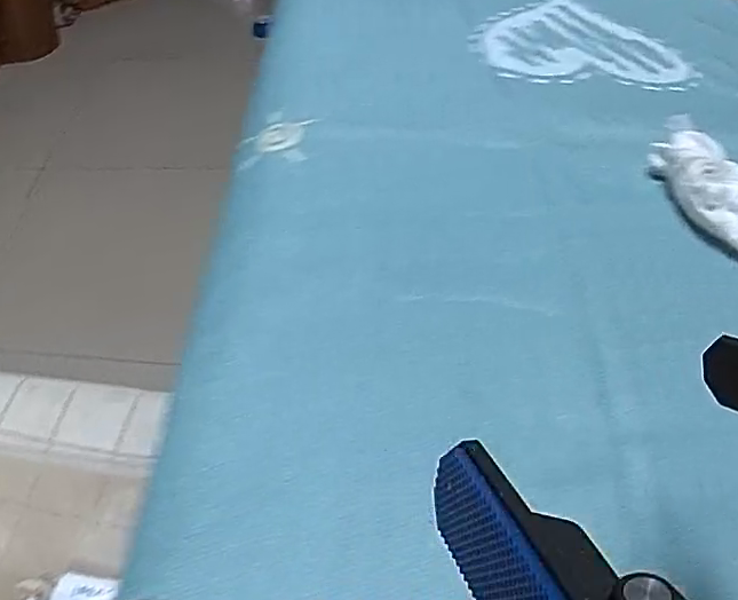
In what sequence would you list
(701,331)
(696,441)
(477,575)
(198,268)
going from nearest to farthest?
1. (477,575)
2. (696,441)
3. (701,331)
4. (198,268)

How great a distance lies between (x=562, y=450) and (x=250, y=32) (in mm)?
2196

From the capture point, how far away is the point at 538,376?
25.7 cm

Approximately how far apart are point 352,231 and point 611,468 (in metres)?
0.149

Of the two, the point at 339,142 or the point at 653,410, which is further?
the point at 339,142

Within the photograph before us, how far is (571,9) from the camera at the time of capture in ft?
1.646

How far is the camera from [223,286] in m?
0.287

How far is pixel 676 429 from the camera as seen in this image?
24.3 cm

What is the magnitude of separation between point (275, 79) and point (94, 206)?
1.253m

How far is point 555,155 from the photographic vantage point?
0.359 metres

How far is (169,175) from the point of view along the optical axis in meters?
1.610

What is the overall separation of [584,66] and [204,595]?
0.390 meters

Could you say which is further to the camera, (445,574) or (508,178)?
(508,178)

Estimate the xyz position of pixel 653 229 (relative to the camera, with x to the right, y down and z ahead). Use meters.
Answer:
(0.140, -0.031, 0.321)

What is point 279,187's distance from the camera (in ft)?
1.078

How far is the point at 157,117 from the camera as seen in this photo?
5.872 ft

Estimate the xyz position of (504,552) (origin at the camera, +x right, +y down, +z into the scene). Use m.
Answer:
(0.021, 0.036, 0.096)

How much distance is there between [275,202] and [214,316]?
0.233 feet

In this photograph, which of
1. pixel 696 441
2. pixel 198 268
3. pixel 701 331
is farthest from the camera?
pixel 198 268

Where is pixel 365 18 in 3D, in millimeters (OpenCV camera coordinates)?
(4, -196, 470)

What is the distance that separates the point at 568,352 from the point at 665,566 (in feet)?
0.303

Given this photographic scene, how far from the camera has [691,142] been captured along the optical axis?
12.79 inches

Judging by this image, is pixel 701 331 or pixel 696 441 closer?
pixel 696 441
